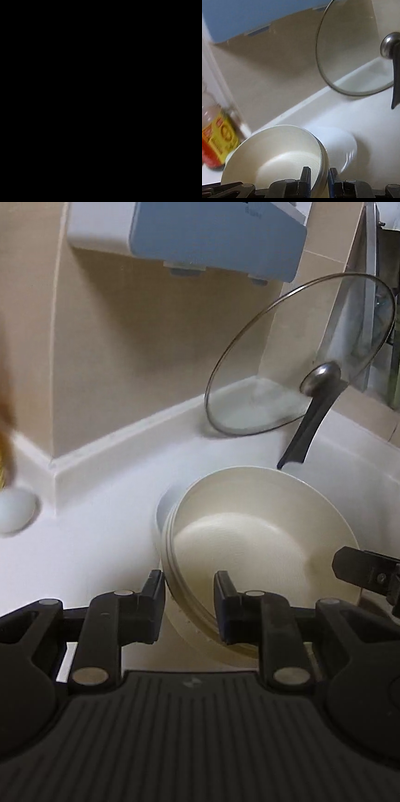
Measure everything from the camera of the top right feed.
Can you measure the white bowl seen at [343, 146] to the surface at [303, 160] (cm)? 12.2 cm
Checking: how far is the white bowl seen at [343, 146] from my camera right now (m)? 0.297 m
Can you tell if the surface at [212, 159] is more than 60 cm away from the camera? nope
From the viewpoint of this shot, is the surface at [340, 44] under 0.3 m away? nope
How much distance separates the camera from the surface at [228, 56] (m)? 0.357 m
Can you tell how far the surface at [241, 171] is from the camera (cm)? 18.7 cm
